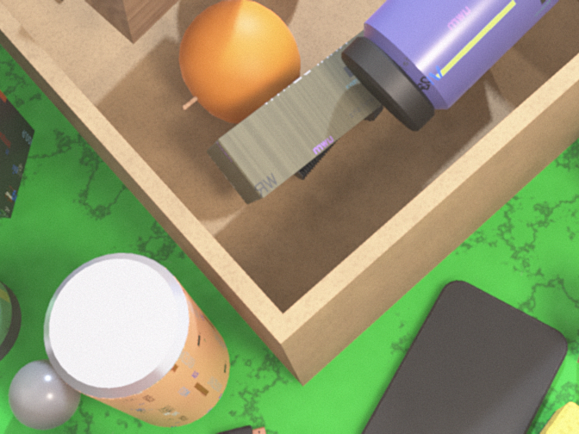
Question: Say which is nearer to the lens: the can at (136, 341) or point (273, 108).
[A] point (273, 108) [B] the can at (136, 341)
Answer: B

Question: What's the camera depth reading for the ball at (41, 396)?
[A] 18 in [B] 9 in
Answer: A

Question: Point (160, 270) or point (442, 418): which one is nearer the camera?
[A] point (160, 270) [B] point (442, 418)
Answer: A

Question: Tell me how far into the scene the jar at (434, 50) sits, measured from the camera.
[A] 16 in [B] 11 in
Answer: A

